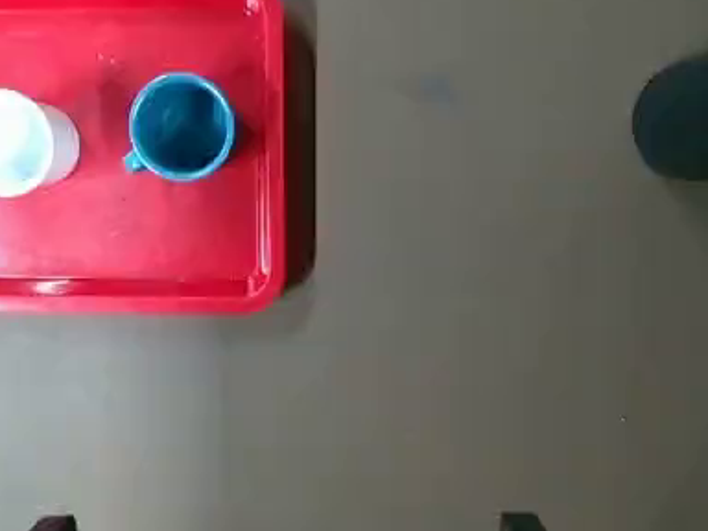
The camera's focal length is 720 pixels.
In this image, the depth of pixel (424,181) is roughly 58.4 centimeters.
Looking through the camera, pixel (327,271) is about 59.6 centimeters away.
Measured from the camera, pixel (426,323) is 60.3 centimeters away.
